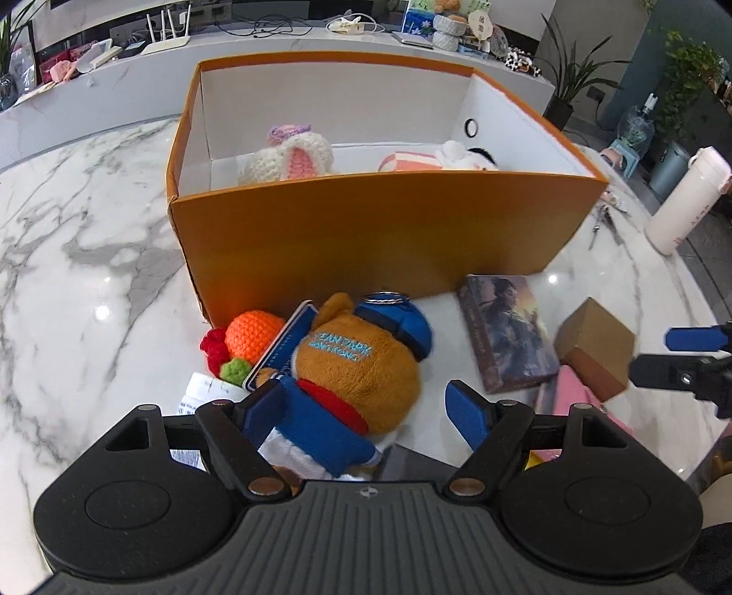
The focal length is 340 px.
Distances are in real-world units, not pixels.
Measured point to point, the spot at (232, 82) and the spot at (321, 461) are 307mm apart.
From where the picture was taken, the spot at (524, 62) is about 1202mm away.
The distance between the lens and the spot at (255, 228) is 144mm.
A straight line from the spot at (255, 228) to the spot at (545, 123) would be 267mm long.
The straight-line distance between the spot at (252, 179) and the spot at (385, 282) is 114mm.
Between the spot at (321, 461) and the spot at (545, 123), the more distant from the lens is the spot at (545, 123).
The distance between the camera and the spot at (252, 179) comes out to 212mm.
